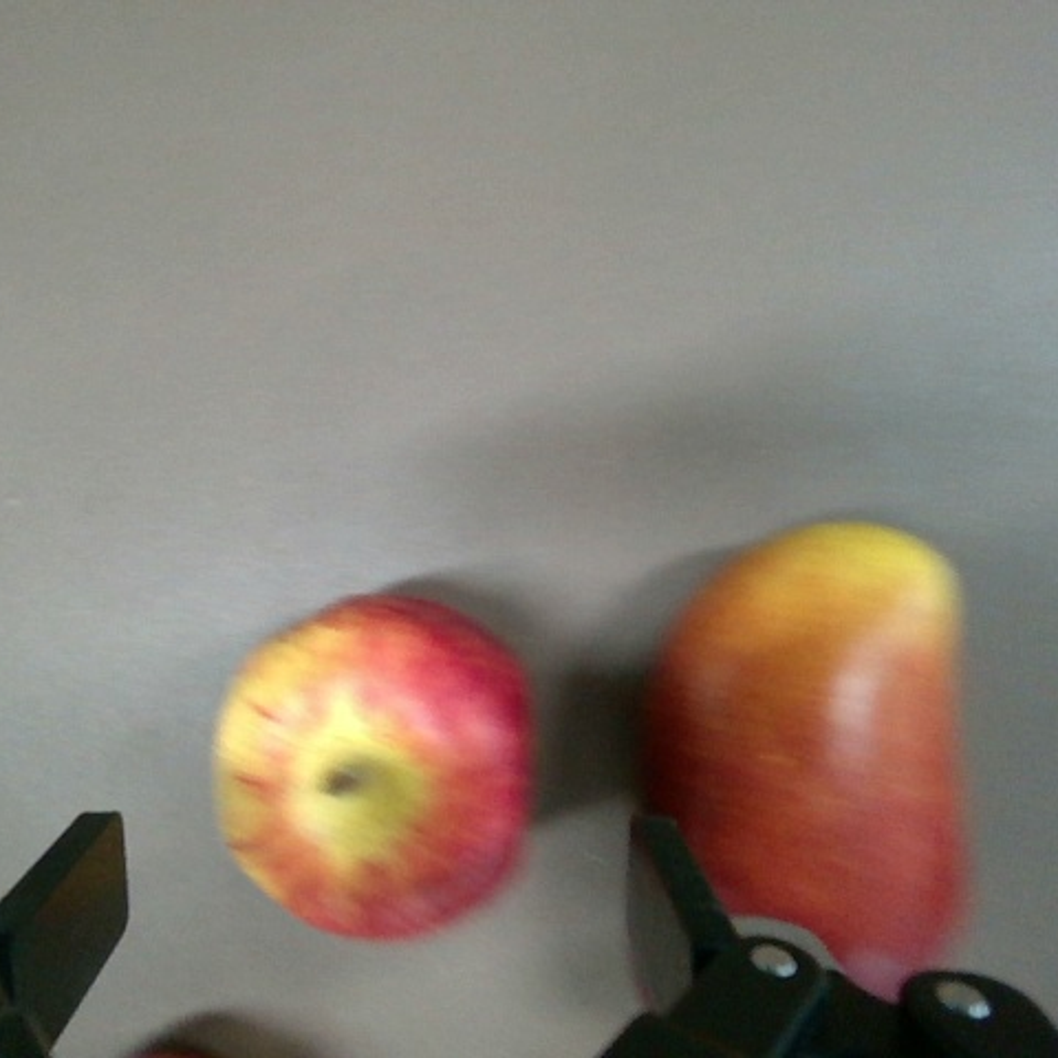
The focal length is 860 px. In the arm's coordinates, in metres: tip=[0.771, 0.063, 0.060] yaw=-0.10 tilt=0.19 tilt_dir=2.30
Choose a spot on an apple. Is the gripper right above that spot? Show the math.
Apple: pixel (375, 721)
Going straight down, the gripper lands at: (376, 861)
Offset right in the image ≈ 0.000 m
Offset up in the image ≈ 0.027 m
Image right, in the arm's axes = (cos(yaw), sin(yaw)) = (cos(-0.10), sin(-0.10)) = (0.995, -0.100)
Image up, in the arm's axes = (-sin(yaw), cos(yaw)) = (0.100, 0.995)
Move = offset right × image right + offset up × image up = 0.000 × (0.995, -0.100) + 0.027 × (0.100, 0.995) = (0.003, 0.027) m
Target = tip + move = (0.771, 0.063) + (0.003, 0.027) = (0.774, 0.090) m
Distance to move = √(0.003² + 0.027²) = 0.027 m
Lined up (within 0.02 m)? 0.027 ≥ 0.02, so no
